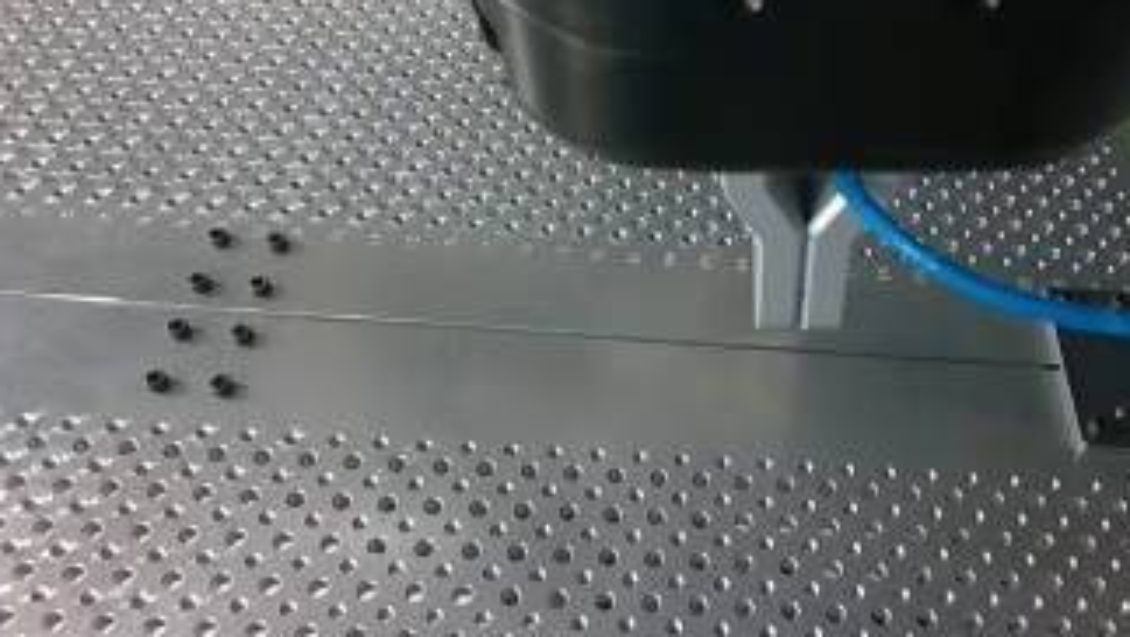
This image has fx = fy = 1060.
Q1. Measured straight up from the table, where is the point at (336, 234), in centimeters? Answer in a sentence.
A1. Its height is 0.0 cm.

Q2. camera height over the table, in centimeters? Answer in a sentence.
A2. The camera is at 44.5 cm.

